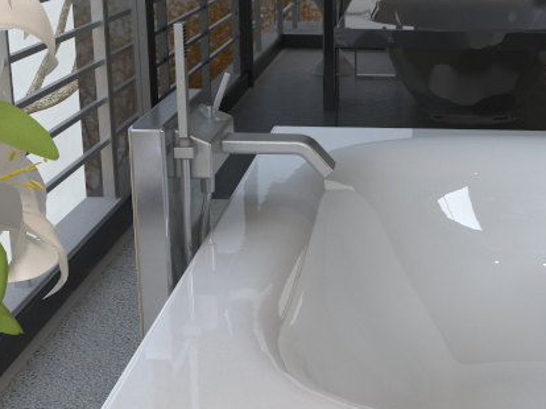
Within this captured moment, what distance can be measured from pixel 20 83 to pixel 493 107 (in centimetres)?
162

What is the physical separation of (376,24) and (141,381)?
2.88 meters

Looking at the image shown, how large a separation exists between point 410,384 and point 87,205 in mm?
3854

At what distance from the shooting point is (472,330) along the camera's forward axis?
2.79 metres

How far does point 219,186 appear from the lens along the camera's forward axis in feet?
14.4

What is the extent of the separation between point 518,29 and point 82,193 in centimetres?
173

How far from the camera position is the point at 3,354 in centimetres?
283

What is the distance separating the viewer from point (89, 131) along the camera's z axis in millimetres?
6239

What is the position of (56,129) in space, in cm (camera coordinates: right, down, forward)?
(-97, -33, 550)

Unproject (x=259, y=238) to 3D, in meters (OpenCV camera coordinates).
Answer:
(-0.02, 0.06, 2.10)

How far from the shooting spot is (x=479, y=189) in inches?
114

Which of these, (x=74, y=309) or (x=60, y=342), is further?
(x=74, y=309)

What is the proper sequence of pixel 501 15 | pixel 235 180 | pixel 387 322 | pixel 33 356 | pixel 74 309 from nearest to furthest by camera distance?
pixel 387 322 < pixel 33 356 < pixel 74 309 < pixel 501 15 < pixel 235 180

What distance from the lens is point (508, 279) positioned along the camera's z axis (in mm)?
2859

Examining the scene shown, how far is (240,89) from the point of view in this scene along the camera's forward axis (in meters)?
4.30

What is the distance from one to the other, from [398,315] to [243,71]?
1809 mm

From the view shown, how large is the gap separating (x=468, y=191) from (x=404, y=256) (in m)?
0.25

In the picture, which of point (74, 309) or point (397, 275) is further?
point (74, 309)

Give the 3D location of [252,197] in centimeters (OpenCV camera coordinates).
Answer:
(-4, -1, 238)

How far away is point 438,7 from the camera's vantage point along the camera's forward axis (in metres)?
4.14

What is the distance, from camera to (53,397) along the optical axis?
8.82 ft

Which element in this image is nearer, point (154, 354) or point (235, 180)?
point (154, 354)

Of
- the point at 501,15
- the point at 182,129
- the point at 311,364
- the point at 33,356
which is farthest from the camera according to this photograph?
the point at 501,15
